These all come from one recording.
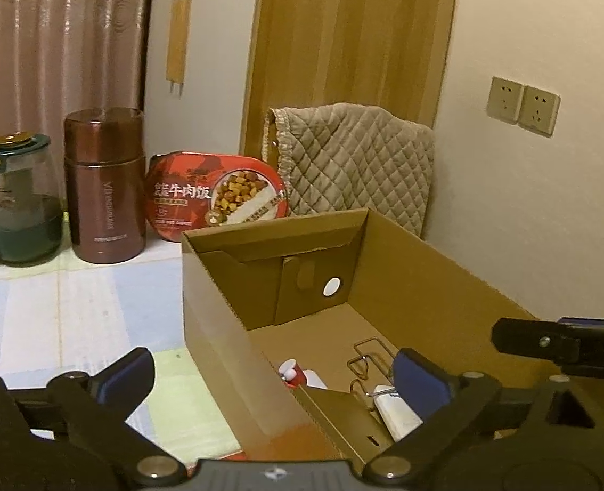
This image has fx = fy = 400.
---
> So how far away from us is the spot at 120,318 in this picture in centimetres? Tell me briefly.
About 40.1 centimeters from the camera.
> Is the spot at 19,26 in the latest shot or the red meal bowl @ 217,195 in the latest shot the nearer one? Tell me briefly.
The nearer one is the red meal bowl @ 217,195 in the latest shot.
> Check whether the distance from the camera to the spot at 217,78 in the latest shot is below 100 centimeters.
Yes.
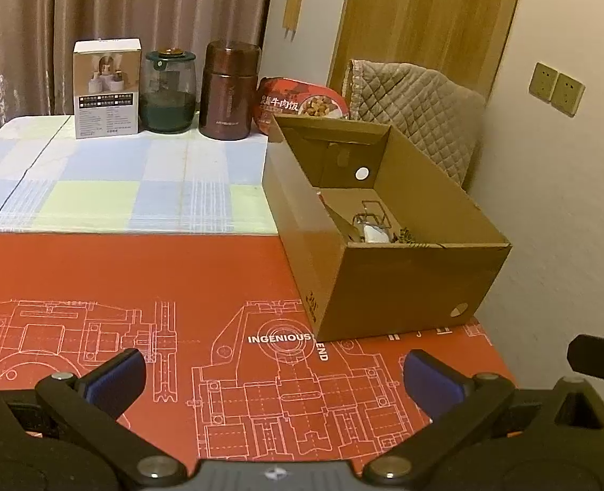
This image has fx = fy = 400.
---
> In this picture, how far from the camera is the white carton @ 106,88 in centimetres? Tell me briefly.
About 65.2 centimeters.
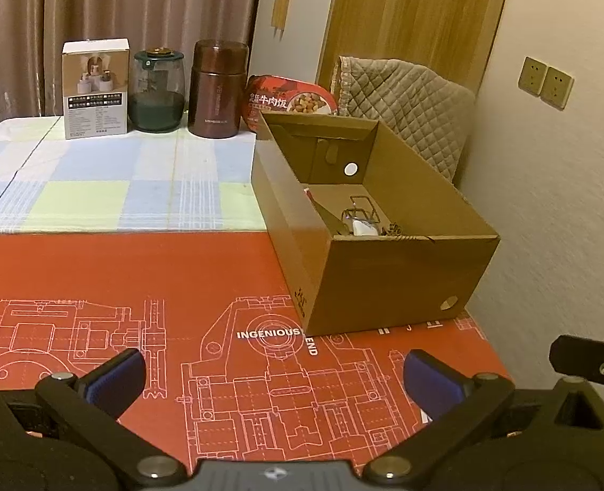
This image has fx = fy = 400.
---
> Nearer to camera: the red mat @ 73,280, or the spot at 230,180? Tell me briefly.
The red mat @ 73,280, I think.
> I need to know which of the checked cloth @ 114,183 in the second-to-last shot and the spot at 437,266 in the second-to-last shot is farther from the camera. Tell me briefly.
the checked cloth @ 114,183 in the second-to-last shot
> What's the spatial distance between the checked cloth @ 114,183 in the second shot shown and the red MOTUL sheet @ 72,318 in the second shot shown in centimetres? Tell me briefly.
My estimate is 28.6 centimeters.
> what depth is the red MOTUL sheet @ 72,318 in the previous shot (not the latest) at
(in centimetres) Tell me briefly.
Approximately 36.8 centimeters.
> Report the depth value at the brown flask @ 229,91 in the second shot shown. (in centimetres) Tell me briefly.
Estimated at 73.2 centimeters.
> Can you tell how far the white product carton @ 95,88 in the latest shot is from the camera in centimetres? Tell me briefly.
About 64.5 centimeters.
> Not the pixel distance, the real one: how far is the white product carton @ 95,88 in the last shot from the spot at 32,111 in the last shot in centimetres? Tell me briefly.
The distance is about 110.2 centimeters.
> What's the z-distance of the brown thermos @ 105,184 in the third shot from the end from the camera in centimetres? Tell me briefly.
Estimated at 44.8 centimeters.
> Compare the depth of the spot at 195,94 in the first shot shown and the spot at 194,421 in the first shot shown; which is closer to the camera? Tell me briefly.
The spot at 194,421 in the first shot shown, I think.
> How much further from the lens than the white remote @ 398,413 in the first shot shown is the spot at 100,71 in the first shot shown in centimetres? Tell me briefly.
By about 85.4 centimeters.
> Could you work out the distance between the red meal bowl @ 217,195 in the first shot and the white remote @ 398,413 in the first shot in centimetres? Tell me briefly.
roughly 38.2 centimeters
